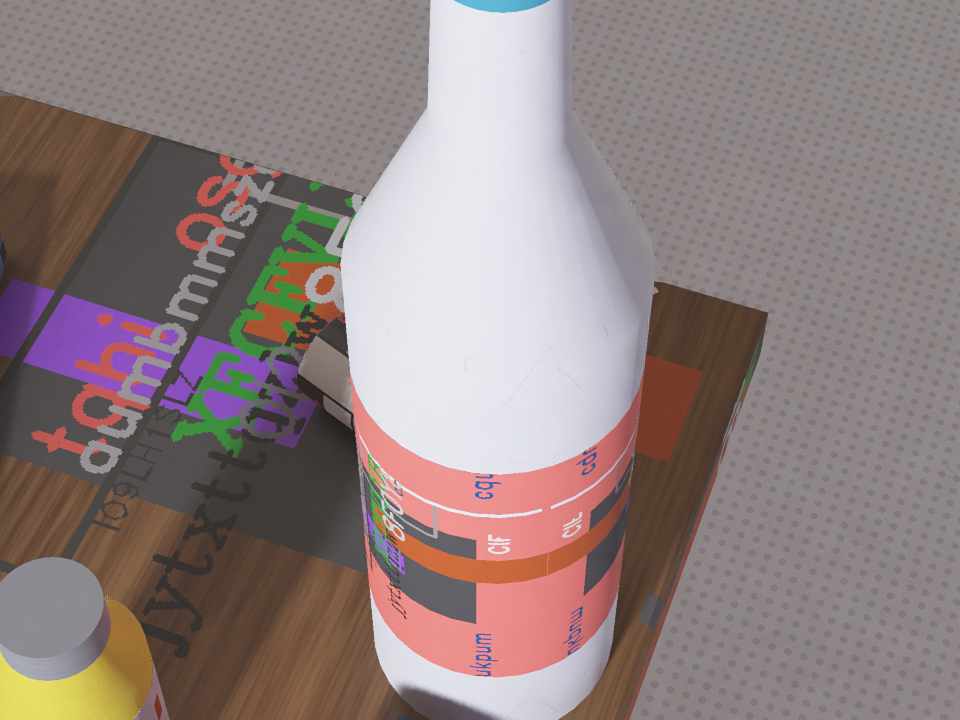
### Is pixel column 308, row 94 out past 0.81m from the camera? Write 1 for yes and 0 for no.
1

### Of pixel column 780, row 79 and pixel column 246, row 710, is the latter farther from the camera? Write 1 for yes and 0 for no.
0

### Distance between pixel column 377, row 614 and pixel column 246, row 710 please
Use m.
0.056

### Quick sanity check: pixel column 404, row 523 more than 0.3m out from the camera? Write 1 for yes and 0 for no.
1

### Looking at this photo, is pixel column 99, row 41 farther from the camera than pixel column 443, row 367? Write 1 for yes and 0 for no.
1

